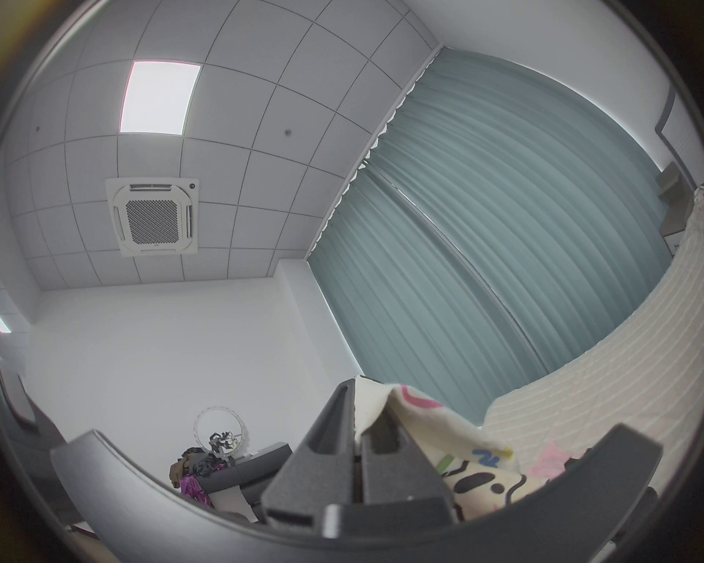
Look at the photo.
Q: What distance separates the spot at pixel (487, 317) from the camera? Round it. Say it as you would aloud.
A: One hundred twenty centimetres
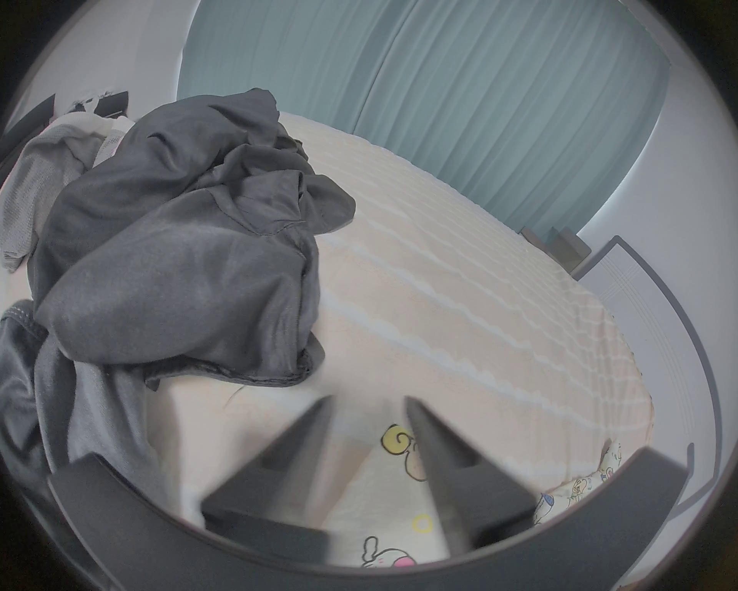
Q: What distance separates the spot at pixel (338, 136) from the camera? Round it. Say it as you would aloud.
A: Sixty-three centimetres
